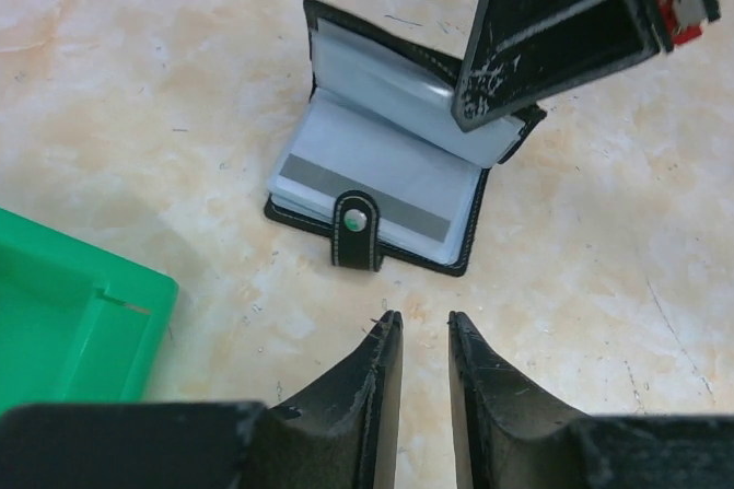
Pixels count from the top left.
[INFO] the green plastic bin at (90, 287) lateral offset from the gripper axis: Left 4.5 inches
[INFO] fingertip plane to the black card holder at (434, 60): 4.0 inches
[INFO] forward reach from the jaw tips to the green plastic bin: 0.6 inches
